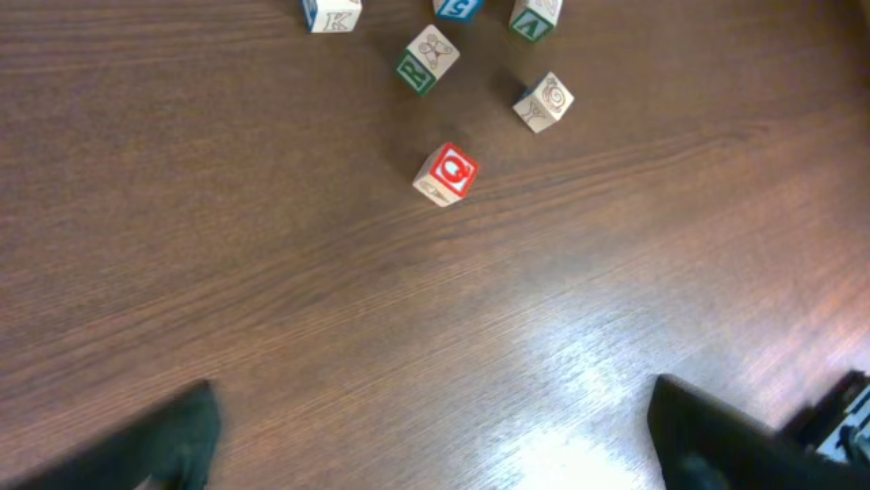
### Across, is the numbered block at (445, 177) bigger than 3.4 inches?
No

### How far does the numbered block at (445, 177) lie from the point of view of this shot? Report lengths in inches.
11.8 inches

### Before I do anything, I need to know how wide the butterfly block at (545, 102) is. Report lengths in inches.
1.6 inches

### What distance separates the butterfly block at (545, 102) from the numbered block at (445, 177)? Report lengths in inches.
4.5 inches

